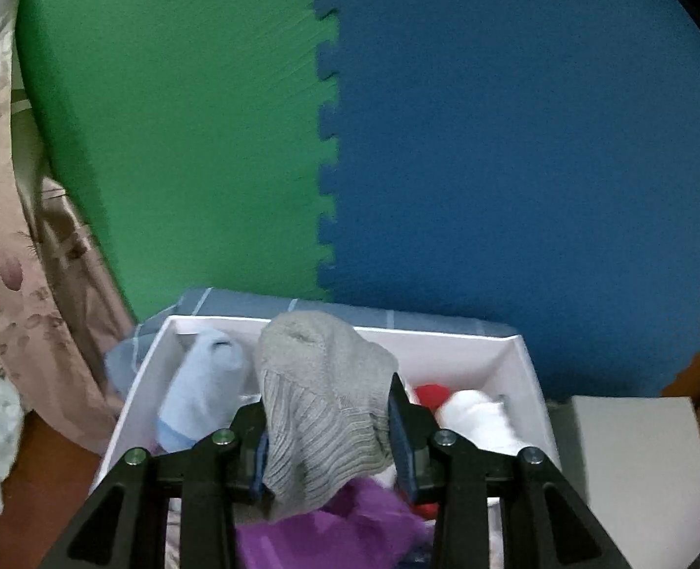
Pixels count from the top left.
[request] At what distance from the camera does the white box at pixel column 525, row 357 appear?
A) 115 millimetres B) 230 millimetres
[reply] B
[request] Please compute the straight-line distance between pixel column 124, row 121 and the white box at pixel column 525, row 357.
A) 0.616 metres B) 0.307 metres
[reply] A
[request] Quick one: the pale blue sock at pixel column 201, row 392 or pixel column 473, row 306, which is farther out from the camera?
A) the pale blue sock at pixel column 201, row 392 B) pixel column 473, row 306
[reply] B
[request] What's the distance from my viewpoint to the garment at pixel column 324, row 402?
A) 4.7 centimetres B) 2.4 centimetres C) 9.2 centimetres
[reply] C
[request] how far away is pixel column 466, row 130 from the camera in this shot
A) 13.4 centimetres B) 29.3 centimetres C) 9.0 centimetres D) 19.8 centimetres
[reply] B
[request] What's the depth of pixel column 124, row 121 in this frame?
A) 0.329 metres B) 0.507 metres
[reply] A
